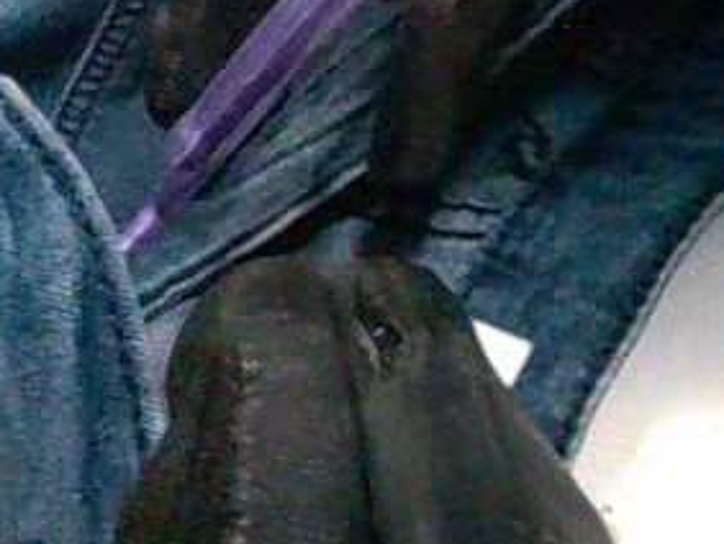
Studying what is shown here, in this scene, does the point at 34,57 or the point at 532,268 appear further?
the point at 34,57

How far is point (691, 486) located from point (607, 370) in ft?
0.07

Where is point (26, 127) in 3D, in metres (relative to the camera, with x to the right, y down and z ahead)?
(-0.043, -0.018, 0.130)

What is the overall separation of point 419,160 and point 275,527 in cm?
12.5

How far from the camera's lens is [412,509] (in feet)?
0.20

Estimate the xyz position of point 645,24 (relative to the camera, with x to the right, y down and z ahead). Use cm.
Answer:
(5.1, -4.5, 19.7)

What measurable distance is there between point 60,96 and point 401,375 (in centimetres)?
19.4

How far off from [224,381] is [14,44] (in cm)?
19.3

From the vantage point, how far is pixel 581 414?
0.17 metres

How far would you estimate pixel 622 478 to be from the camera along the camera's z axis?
0.539 ft

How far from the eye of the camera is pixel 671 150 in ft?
0.62

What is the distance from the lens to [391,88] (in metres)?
0.18

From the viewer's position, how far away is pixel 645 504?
0.16 m

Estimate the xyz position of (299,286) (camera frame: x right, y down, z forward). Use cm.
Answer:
(-0.5, 0.1, 8.2)

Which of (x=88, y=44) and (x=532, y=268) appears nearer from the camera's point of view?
(x=532, y=268)

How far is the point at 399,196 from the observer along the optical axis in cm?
19.2

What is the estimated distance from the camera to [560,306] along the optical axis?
0.585 feet

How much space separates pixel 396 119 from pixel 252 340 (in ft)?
0.36

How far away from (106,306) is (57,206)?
0.55 inches

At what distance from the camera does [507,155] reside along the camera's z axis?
0.628 feet
